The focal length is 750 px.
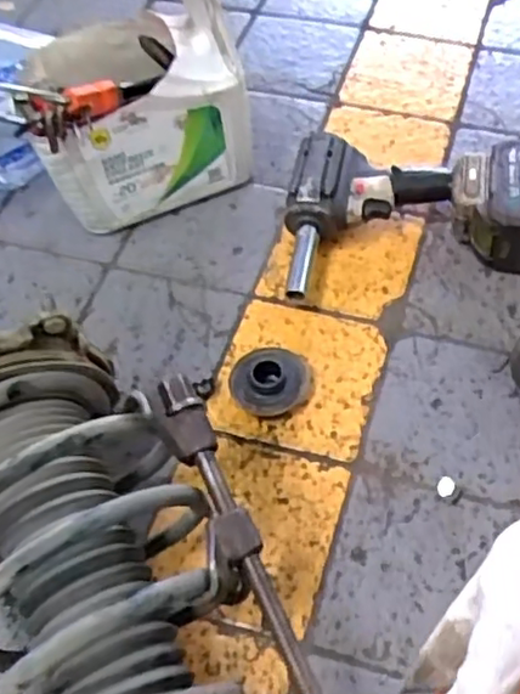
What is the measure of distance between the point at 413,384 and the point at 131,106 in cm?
37.6

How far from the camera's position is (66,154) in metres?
0.745

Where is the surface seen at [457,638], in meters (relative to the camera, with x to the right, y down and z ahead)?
(0.090, 0.133, 0.333)

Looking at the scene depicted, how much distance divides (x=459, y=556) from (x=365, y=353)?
0.212 meters

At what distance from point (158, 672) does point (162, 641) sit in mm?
21

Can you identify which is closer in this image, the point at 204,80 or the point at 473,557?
the point at 473,557

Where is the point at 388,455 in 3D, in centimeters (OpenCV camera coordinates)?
(11.4, 9.6, 65.1)

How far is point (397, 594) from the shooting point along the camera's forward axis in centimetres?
58.5

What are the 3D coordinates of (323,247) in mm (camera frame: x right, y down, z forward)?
(69, -106, 791)

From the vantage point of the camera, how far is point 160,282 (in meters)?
0.798

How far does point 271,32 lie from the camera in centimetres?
101.8

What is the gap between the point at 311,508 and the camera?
2.081 feet

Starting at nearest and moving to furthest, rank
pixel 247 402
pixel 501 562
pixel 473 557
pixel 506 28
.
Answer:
pixel 501 562 < pixel 473 557 < pixel 247 402 < pixel 506 28

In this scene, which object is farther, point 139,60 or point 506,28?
point 506,28

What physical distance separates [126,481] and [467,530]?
28.9cm

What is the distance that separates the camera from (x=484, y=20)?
97.4 centimetres

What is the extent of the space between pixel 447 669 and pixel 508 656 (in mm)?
59

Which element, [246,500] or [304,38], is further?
[304,38]

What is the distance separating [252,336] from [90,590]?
309 millimetres

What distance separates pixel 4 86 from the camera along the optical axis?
2.586ft

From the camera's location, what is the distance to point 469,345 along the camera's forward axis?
0.703m

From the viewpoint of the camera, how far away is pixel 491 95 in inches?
35.13

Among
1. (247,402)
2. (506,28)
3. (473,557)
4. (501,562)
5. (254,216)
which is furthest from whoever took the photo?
(506,28)
